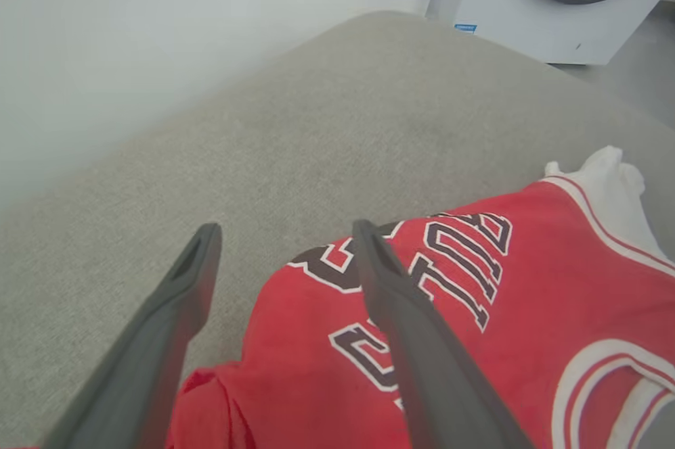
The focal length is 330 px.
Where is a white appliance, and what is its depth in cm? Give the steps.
Position in the image: (554, 15)
Endpoints: (454, 19), (643, 19)
Span in pixels = 643 - 454 = 189 px
Physical span ≈ 56.5 cm
Depth = focal length × physical span / span in pixels = 330 × 56.5 / 189 = 98.7 cm
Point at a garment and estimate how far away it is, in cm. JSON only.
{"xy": [480, 312], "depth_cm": 20.4}
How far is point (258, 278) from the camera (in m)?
0.236
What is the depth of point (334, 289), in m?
0.199
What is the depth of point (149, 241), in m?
0.254
